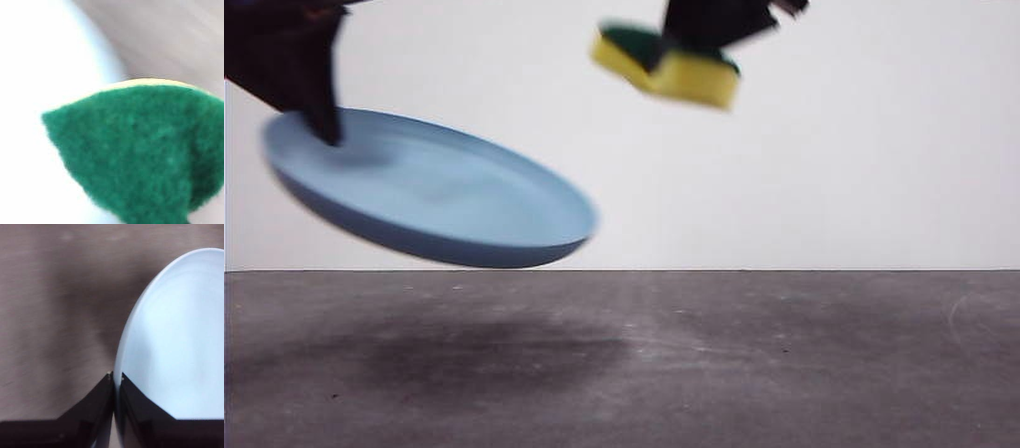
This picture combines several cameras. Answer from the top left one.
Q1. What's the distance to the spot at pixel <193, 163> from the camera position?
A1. Somewhere near 123 millimeters.

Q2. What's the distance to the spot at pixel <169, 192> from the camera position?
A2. Somewhere near 117 millimeters.

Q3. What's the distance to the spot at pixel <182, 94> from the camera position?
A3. Somewhere near 125 millimeters.

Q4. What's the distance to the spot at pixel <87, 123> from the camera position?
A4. Somewhere near 126 millimeters.

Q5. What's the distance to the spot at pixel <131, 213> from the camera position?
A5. Somewhere near 118 millimeters.

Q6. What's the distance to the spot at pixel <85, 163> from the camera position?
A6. Somewhere near 125 millimeters.

